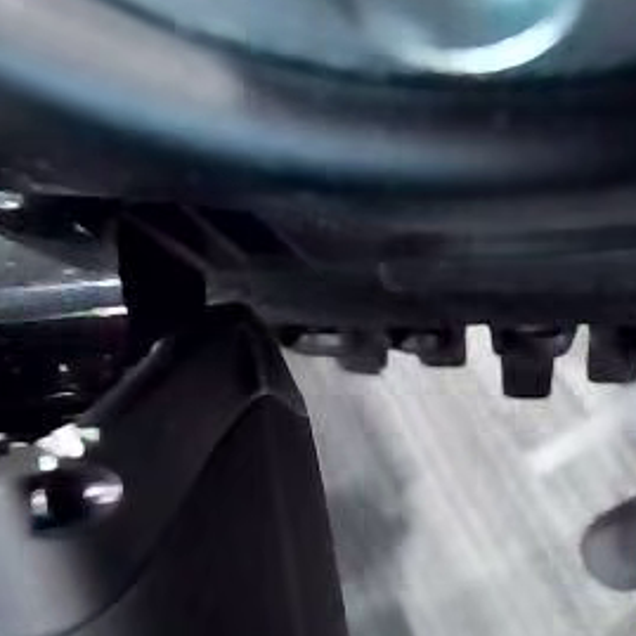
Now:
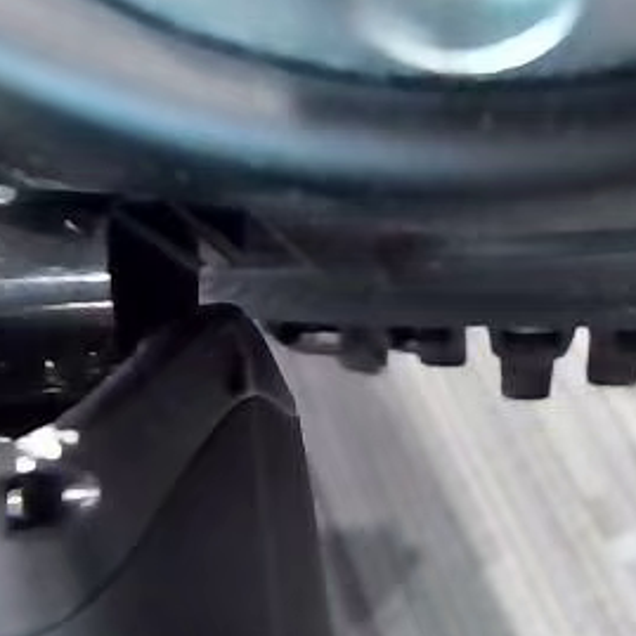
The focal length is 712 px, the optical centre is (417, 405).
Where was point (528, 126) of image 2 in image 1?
moved
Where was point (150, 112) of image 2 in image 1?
moved
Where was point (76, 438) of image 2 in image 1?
moved
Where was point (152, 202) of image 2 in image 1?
on the gripper
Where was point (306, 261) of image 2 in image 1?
on the gripper
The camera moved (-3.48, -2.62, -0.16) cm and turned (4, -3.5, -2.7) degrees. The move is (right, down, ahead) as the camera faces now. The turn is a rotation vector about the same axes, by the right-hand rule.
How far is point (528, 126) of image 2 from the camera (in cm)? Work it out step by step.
Match in image 1: it moved, so can't triangulate
Estimated depth ~ 5.0 cm
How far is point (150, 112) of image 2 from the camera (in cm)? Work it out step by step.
Match in image 1: it moved, so can't triangulate
Estimated depth ~ 4.8 cm
